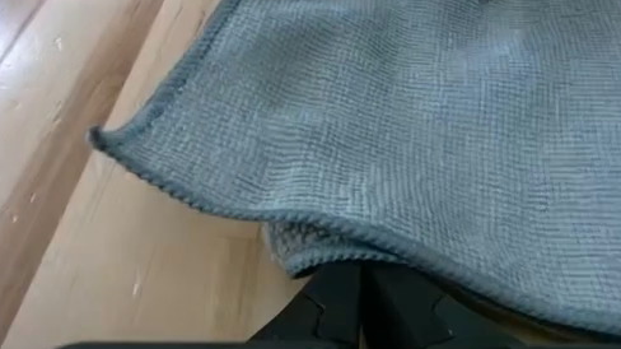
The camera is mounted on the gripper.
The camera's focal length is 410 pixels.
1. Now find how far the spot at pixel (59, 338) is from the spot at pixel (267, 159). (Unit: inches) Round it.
3
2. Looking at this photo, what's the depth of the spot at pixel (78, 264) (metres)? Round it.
0.11
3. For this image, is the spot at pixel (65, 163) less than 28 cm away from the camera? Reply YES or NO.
YES.
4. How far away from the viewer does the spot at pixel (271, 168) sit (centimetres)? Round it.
12
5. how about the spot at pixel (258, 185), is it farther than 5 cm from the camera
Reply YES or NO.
YES.
